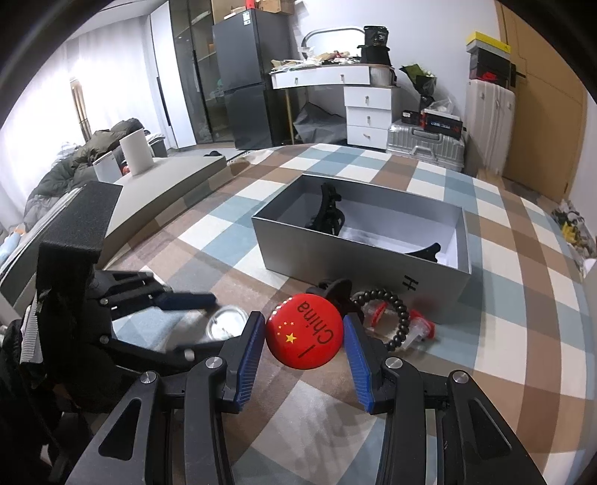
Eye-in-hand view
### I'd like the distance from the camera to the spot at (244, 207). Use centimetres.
33.5 cm

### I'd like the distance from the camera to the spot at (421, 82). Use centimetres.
110.9 cm

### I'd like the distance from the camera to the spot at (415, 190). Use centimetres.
33.5 cm

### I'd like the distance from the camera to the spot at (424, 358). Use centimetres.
15.1 cm

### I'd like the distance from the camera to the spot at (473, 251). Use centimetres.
22.7 cm

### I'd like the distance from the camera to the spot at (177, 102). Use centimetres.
204.1 cm

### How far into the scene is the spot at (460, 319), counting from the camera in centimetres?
16.9 cm

